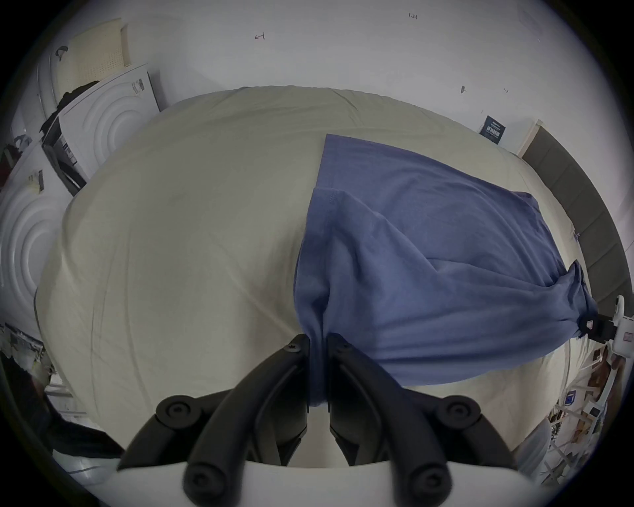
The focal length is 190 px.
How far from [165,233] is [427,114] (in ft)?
2.869

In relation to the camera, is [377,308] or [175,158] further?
[175,158]

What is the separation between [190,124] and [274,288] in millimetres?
528

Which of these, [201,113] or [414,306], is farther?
[201,113]

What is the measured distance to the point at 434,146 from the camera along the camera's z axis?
0.336 meters

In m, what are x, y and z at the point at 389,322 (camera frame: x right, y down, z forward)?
(0.062, 0.059, 0.146)

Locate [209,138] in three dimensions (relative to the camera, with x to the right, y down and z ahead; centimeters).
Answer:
(-22.2, -24.0, 29.8)

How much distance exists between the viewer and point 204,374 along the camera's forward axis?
127 mm

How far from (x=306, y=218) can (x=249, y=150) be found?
0.621 feet

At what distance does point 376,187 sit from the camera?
0.738 feet

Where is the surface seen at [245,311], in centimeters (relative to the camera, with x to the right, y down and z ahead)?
(-6.5, 5.2, 15.8)

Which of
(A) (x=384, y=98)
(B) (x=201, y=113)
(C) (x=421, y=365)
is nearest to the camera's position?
(C) (x=421, y=365)

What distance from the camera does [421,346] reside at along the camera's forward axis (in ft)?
0.458

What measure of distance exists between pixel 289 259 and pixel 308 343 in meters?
0.103

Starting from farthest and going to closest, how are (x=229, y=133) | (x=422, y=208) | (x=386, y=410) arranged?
(x=229, y=133) > (x=422, y=208) > (x=386, y=410)

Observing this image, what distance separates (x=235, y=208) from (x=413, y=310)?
22.4 centimetres

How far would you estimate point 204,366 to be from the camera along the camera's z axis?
0.130 m

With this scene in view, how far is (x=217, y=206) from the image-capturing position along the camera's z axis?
211 millimetres

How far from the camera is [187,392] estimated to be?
11.5cm

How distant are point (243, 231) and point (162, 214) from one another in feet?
0.466

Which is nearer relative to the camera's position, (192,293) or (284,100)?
(192,293)

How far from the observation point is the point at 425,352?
0.449 ft

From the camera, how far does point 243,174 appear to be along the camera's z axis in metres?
0.240
